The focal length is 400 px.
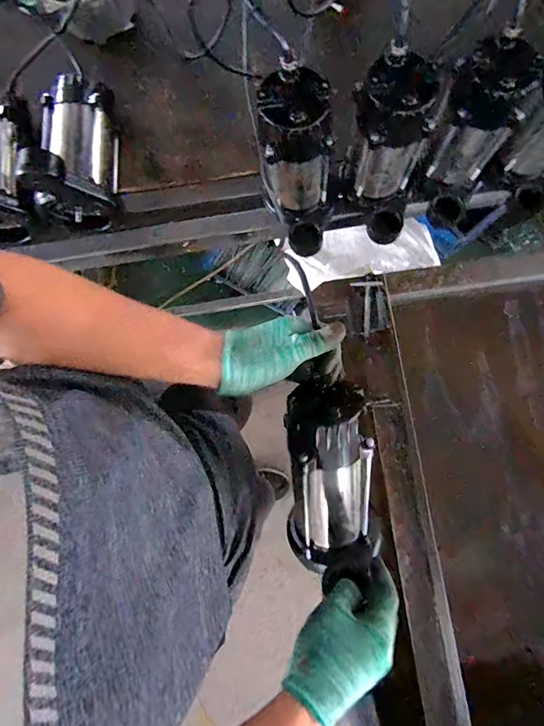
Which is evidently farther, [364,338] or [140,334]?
[364,338]

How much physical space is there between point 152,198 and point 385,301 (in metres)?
0.429

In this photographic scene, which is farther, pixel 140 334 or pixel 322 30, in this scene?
pixel 322 30

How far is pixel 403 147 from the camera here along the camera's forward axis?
1.543ft

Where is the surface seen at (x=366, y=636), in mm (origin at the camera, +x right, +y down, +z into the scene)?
(94, 253, 401)

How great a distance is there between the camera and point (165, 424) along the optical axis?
1.362ft

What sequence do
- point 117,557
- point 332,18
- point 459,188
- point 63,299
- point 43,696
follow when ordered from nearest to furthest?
point 43,696 < point 117,557 < point 63,299 < point 459,188 < point 332,18

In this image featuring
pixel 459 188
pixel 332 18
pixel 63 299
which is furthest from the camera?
pixel 332 18

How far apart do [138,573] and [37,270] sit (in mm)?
270

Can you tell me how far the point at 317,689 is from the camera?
0.384 m

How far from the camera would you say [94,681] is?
0.257 meters

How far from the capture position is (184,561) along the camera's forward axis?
14.45 inches

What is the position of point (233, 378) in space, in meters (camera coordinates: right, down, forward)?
(-0.034, 0.011, 0.397)

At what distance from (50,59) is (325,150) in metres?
0.577

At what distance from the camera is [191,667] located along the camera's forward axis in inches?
14.22

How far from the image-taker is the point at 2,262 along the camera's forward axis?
14.51 inches

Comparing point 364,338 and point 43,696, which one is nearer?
point 43,696

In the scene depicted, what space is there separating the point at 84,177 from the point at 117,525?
48.4cm

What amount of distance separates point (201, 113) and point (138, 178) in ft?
0.563

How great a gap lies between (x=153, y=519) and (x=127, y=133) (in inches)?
25.08

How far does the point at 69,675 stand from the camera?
0.800 feet

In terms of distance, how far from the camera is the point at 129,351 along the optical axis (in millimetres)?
406

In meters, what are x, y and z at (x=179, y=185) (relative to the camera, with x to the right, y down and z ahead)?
(-0.155, -0.312, 0.674)
